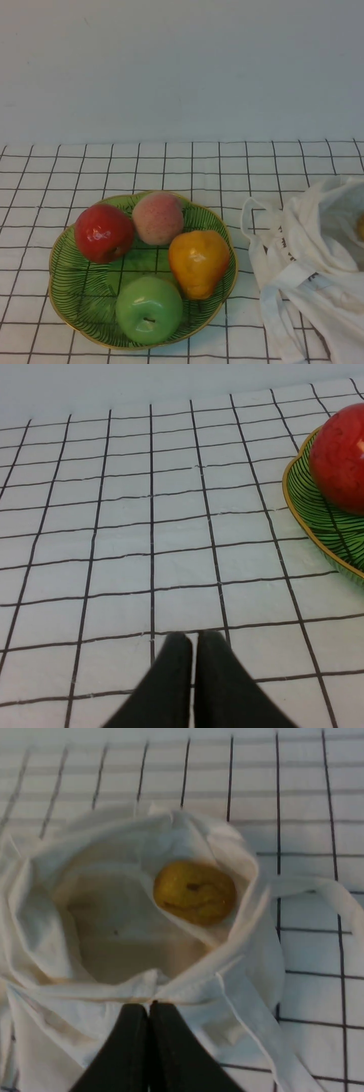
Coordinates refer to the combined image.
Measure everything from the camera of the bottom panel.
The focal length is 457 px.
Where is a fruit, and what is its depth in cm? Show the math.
Location: (194, 892)
Edge pixels: (182, 919), (209, 864)
Span in the image = √((209 − 182)² + (919 − 864)²) = 61 px
Physical span ≈ 5.2 cm
Depth = focal length × physical span / span in the image = 457 × 5.2 / 61 = 39.0 cm
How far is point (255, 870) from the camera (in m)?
0.354
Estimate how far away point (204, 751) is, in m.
0.543
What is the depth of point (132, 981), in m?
0.304
